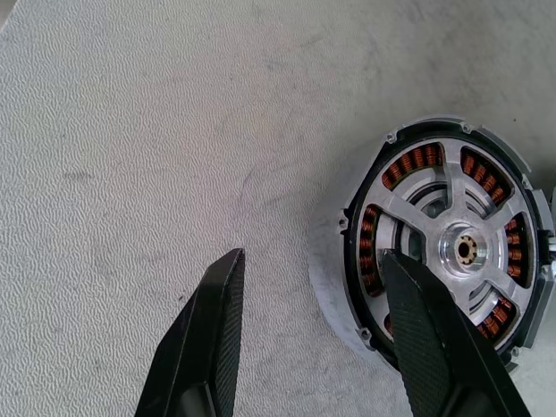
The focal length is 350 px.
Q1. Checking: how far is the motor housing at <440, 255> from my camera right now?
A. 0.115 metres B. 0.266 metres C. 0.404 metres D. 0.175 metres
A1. A.

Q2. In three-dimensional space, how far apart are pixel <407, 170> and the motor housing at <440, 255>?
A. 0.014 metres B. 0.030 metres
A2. B.

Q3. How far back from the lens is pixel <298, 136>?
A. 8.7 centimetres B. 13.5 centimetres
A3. B.

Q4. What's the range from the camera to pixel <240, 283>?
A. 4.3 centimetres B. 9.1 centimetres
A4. B.

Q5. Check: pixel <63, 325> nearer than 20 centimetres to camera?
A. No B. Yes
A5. B.

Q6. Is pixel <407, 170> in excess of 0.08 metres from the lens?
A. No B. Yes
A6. B.

